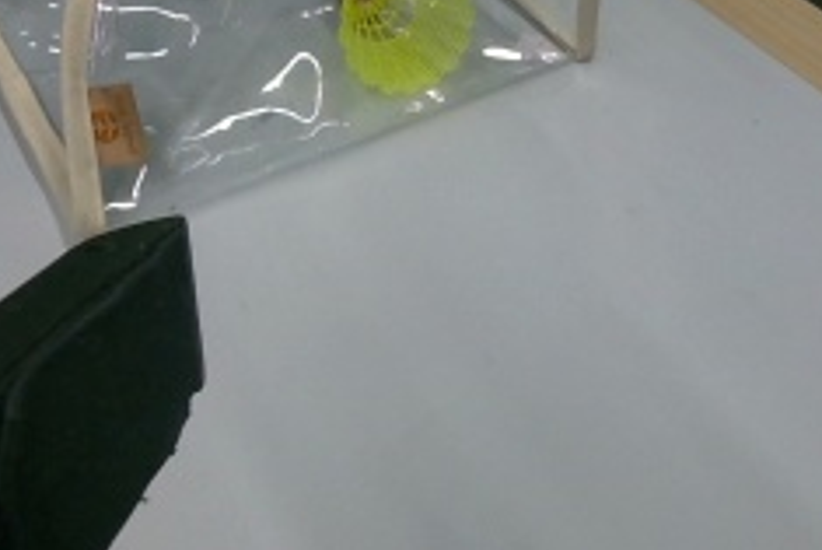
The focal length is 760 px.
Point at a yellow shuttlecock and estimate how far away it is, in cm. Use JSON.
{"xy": [407, 22], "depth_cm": 35.7}
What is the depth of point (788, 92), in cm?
38.7
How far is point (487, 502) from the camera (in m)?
0.235
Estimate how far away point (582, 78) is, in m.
0.379
